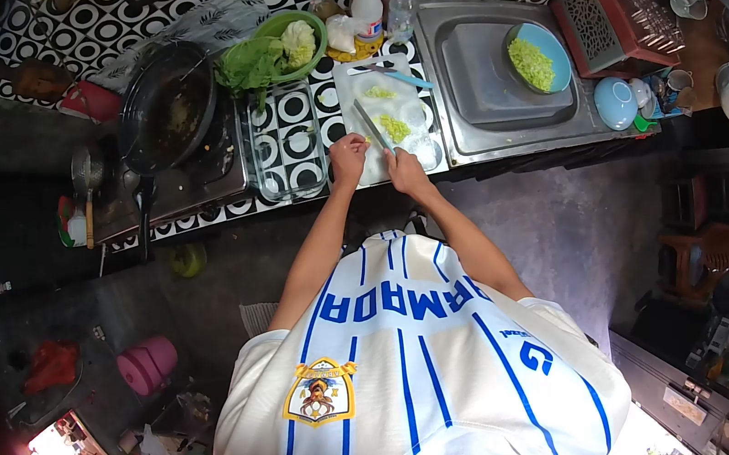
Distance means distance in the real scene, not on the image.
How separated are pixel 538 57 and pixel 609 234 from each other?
1870mm

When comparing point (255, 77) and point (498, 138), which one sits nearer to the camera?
point (255, 77)

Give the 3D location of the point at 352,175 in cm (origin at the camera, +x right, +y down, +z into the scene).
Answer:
(-2.7, -10.9, 58.5)

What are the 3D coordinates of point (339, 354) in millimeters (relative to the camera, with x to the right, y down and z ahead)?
(-26, 125, 255)

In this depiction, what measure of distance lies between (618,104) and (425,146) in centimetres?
70.2

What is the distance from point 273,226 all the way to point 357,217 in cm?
49.2

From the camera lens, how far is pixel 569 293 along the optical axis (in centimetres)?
153.7

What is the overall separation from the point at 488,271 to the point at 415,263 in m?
0.123

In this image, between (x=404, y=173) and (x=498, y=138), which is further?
(x=498, y=138)

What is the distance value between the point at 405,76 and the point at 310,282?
0.549 metres

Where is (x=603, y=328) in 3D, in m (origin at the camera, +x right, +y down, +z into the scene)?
(1.977, 0.912, 1.609)

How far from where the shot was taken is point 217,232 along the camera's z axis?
1.450 meters

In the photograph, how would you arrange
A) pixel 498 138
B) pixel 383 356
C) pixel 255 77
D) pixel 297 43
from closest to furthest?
pixel 383 356 < pixel 255 77 < pixel 297 43 < pixel 498 138

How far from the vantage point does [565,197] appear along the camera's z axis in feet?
4.937

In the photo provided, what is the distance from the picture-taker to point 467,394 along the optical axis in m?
0.188

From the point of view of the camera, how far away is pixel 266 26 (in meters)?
0.544

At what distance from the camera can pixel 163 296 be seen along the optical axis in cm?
161.4

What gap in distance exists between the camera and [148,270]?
1.598 metres

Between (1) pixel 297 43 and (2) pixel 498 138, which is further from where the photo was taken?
(2) pixel 498 138

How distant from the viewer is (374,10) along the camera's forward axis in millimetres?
493

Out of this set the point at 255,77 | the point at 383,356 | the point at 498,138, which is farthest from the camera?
the point at 498,138

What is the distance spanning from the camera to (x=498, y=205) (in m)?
1.501

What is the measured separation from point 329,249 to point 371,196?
3.522 ft
